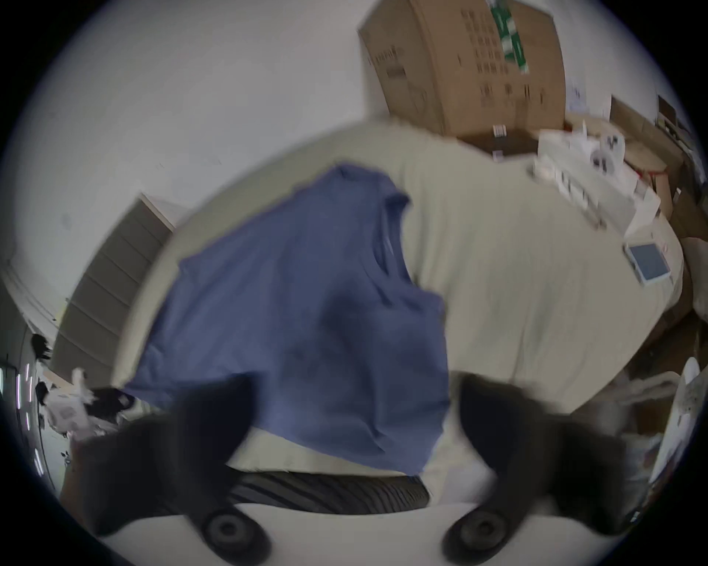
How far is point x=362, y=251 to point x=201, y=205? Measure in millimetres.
1291 millimetres
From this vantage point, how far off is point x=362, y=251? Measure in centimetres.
27.1 centimetres
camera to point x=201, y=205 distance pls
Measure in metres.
1.017 metres
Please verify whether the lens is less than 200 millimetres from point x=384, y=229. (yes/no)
No
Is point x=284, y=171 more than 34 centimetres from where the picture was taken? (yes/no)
Yes
